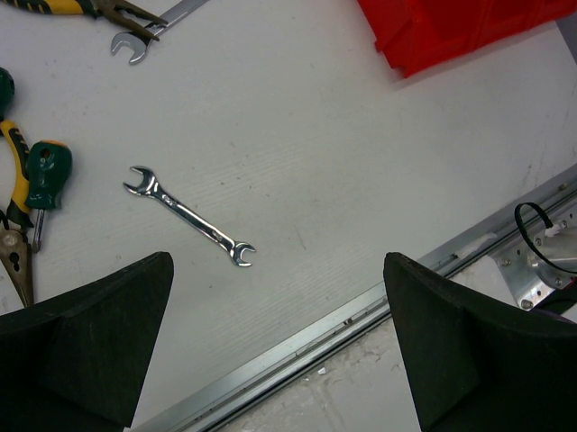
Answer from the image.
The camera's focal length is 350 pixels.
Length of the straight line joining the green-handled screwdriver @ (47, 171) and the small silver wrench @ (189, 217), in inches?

around 4.9 inches

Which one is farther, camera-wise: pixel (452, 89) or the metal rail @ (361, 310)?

pixel (452, 89)

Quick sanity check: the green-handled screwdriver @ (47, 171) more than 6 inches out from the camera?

yes

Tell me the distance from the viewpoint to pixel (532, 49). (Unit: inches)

around 21.5 inches

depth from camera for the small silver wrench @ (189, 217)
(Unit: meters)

around 0.346 meters

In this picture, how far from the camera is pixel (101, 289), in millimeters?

around 100 millimeters

